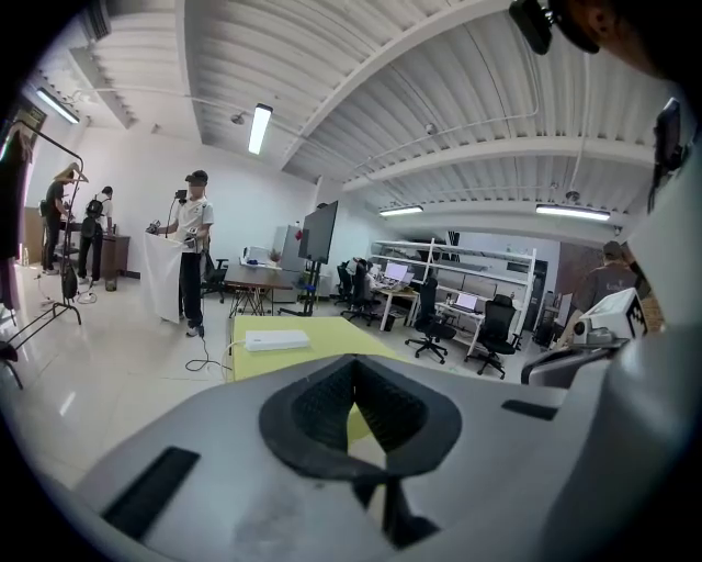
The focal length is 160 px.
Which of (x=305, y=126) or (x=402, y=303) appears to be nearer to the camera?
(x=305, y=126)

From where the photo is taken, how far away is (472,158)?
153.2 centimetres

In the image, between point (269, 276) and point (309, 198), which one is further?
point (309, 198)

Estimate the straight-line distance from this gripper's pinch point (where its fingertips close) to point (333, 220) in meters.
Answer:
1.737

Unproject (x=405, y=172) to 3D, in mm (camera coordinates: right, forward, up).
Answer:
(862, 2383, 1715)

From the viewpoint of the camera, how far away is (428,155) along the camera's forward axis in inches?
77.96

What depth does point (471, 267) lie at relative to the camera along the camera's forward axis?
3.949 metres

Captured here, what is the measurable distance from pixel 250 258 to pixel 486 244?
639.2 cm

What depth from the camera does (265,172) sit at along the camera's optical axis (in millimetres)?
2856

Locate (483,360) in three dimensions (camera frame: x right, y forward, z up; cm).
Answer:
(214.3, 213.7, -136.6)

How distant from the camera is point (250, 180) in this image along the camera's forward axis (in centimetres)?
270.5

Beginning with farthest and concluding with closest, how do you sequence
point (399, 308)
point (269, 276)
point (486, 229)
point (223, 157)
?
point (399, 308), point (486, 229), point (223, 157), point (269, 276)

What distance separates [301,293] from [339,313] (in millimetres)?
923

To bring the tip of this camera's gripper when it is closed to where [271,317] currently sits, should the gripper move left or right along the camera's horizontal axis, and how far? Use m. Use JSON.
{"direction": "left", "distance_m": 0.398}

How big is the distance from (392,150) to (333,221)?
1.590 metres

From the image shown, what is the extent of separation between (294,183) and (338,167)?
1045 mm

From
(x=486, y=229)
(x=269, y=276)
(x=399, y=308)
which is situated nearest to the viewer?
(x=269, y=276)

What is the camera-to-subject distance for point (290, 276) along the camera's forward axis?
3.033 metres

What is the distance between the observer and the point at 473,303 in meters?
2.376

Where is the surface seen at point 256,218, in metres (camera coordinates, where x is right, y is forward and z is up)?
(-1.930, 2.949, 1.175)

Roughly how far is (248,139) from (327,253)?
9.047 ft

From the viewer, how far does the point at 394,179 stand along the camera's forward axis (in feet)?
9.967

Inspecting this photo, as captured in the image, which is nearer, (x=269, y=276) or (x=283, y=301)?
(x=269, y=276)

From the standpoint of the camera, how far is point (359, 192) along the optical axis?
160.04 inches

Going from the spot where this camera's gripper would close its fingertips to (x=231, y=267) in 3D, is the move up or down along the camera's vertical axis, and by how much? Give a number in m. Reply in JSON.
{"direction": "up", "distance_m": 0.174}

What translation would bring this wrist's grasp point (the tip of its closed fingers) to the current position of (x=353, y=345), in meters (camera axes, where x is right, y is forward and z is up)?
(-0.003, 0.574, -0.239)

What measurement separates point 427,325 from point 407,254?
10.234 ft
